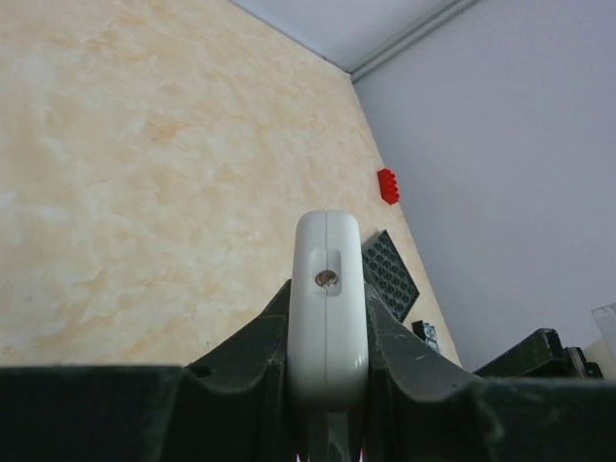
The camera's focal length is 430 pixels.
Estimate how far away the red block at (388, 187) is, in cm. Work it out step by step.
Actual size ≈ 7.1 cm
Edges: (385, 168), (392, 203)
Size in pixels = √((392 - 385)² + (203 - 168)²) = 36 px
Distance from the camera = focal length × actual size / size in pixels = 430 × 7.1 / 36 = 84.8 cm
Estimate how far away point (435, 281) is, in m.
0.889
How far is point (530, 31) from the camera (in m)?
0.786
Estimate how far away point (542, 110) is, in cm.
77.8
